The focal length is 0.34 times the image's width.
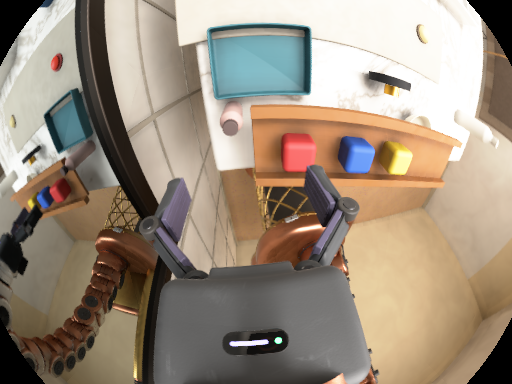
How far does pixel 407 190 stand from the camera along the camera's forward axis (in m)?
1.91

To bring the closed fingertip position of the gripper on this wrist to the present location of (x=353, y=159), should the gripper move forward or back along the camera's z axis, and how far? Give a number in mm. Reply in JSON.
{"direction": "forward", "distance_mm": 102}

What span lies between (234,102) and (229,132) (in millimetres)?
111

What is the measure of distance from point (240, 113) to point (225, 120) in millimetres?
32

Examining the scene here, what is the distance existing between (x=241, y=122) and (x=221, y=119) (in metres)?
0.03

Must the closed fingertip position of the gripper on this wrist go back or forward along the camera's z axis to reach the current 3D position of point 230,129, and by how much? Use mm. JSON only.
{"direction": "forward", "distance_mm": 83}

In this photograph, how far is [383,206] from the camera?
6.758 feet

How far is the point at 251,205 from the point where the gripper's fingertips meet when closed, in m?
1.64

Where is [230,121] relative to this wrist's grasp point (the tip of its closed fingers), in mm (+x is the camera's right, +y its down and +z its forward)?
(-26, -86, 77)

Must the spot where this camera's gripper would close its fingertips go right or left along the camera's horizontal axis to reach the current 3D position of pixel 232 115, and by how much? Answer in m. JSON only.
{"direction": "left", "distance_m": 0.026}

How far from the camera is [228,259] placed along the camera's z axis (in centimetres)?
144.2

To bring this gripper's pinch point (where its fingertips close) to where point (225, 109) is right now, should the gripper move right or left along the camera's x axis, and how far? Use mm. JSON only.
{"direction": "left", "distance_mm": 41}

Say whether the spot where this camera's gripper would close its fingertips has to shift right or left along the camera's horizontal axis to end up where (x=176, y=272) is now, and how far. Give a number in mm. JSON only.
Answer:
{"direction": "left", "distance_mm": 32}

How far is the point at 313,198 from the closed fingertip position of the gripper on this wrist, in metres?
0.05

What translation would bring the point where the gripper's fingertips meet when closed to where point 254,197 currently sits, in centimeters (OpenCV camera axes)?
(-0.7, 6.2, 156.9)

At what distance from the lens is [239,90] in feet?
0.95

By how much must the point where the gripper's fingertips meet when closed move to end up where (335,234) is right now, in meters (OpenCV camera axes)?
(0.049, 0.029, -0.056)

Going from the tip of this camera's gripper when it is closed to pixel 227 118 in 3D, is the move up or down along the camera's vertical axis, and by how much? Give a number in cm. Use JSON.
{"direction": "up", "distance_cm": 9.8}

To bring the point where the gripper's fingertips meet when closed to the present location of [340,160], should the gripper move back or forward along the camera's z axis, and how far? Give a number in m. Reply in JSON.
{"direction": "forward", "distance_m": 0.135}

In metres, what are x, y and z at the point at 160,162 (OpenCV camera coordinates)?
(-0.283, -0.088, 0.451)
